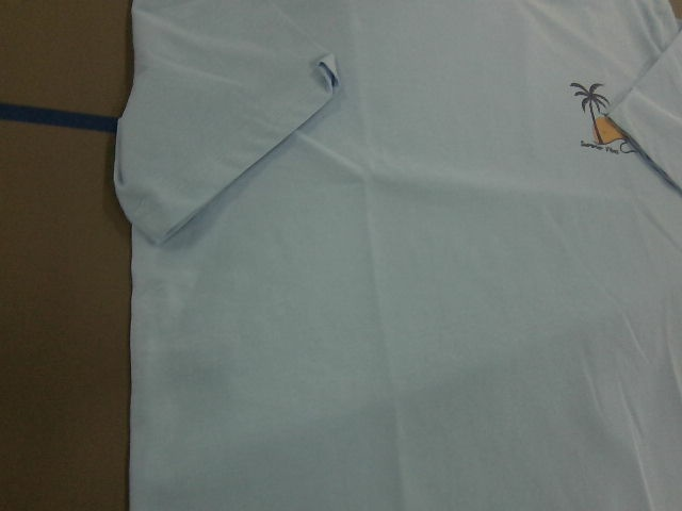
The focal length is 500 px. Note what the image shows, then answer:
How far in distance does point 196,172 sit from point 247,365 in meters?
0.12

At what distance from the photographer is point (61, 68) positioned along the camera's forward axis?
0.28 metres

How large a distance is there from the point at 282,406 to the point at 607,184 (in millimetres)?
321

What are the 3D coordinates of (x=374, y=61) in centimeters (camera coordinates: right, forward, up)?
(2.4, 36.3, 14.5)

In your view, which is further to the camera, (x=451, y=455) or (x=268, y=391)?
(x=451, y=455)

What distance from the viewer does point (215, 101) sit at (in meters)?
0.31

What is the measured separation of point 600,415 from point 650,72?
0.34m

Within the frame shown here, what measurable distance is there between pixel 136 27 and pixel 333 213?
169 mm

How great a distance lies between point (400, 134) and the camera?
1.147ft

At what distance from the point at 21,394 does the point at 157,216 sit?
10.8cm

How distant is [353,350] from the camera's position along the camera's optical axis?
0.939 feet

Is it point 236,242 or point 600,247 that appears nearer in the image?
point 236,242

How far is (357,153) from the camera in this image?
1.075 ft

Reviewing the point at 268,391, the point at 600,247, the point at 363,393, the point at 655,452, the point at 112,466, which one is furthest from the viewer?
the point at 600,247

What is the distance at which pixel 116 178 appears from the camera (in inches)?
10.59

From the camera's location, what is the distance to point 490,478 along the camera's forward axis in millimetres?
292

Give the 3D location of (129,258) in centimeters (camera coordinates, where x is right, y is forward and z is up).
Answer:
(-11.2, 26.2, 0.0)

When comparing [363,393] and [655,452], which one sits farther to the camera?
[655,452]

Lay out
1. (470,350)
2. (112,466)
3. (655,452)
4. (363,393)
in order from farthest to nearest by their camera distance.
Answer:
(655,452) → (470,350) → (363,393) → (112,466)

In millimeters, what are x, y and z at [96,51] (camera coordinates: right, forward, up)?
(-146, 295, 124)

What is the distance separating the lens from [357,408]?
10.91 inches

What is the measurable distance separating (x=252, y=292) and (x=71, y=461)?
0.12 m

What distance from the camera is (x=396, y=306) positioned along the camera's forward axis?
30.5 cm
